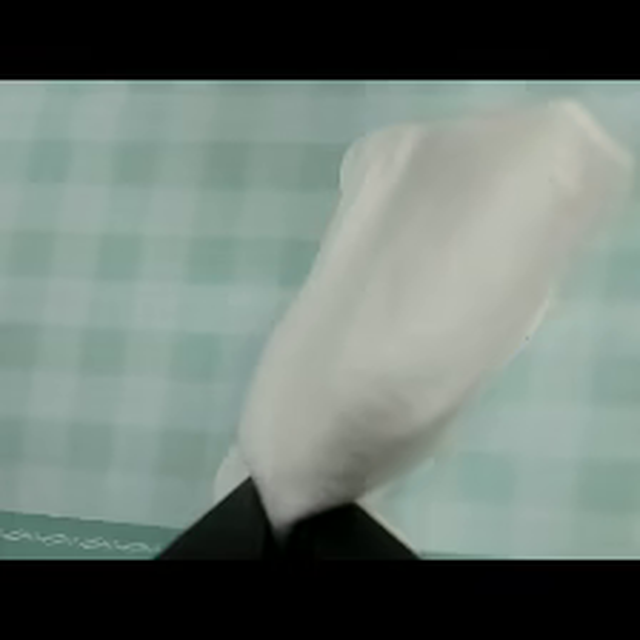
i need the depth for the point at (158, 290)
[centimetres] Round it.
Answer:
Around 54 centimetres
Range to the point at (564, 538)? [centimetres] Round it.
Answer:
Around 47 centimetres
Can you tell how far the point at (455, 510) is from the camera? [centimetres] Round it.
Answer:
Around 49 centimetres
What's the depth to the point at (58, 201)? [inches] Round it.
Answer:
Around 22 inches
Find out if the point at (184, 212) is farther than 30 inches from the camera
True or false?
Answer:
False
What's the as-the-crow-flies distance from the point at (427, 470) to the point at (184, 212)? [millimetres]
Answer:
Around 281 millimetres
